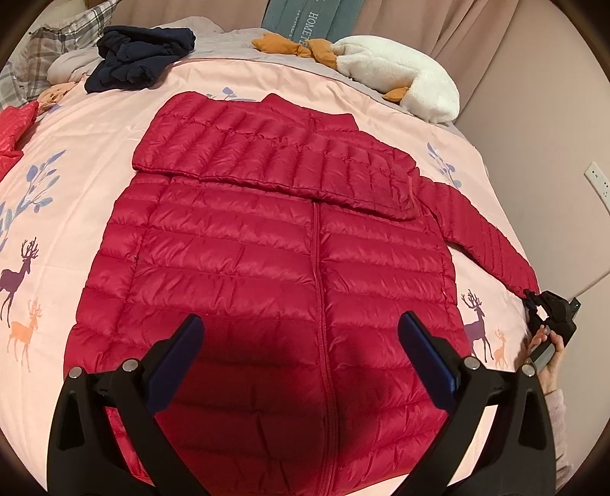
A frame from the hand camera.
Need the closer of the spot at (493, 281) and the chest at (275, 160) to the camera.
the chest at (275, 160)
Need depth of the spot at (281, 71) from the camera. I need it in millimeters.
approximately 457 millimeters
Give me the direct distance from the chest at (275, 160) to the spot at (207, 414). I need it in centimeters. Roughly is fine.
approximately 26 centimeters
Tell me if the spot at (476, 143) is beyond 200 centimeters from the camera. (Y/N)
N
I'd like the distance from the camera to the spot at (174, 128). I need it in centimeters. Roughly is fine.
approximately 24 centimeters
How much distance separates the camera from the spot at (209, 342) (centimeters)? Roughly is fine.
approximately 14 centimeters
